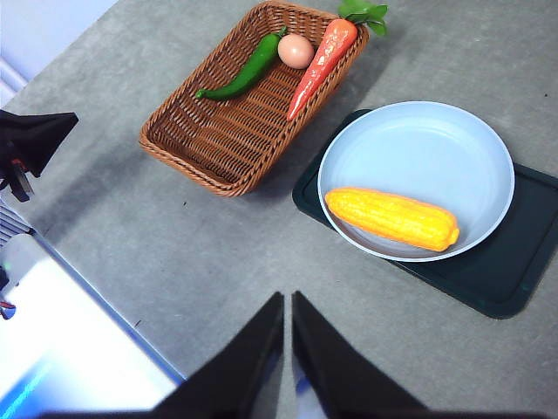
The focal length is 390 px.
measured depth of the green pepper: 0.556m
depth order the light blue plate vs the black tray - farther: The light blue plate
distance camera to the orange-yellow corn: 0.384m
true width of the orange-yellow corn: 0.044m
max dimension of the orange-yellow corn: 0.137m
